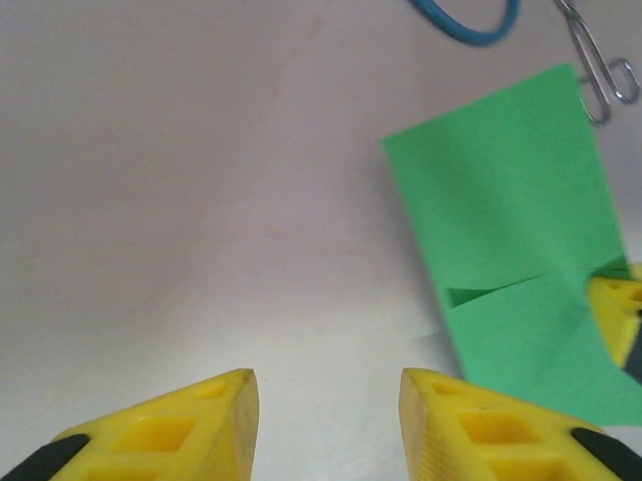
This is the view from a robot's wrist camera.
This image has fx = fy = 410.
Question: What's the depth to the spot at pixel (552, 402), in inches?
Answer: approximately 9.0 in

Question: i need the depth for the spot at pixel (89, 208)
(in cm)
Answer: approximately 18.0 cm

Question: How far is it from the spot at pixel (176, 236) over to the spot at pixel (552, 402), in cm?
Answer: approximately 22.2 cm

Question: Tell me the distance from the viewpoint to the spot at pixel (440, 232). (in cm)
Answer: approximately 22.4 cm

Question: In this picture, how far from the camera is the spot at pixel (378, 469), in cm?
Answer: approximately 21.7 cm

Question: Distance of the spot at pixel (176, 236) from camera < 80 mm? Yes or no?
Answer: no

